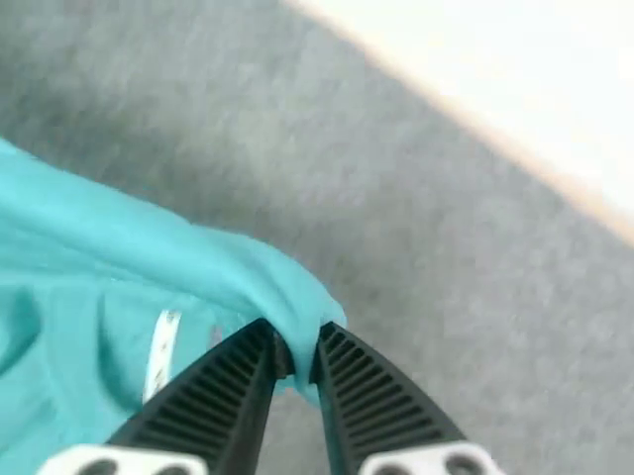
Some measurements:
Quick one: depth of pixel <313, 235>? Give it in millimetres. roughly 268 millimetres
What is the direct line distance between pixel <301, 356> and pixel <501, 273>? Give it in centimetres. roughly 23.3 centimetres
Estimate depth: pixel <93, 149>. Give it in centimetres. roughly 23.1 centimetres
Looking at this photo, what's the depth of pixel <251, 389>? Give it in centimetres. roughly 9.8 centimetres
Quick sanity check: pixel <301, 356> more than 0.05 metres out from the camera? yes
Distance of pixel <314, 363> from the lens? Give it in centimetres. roughly 12.0 centimetres
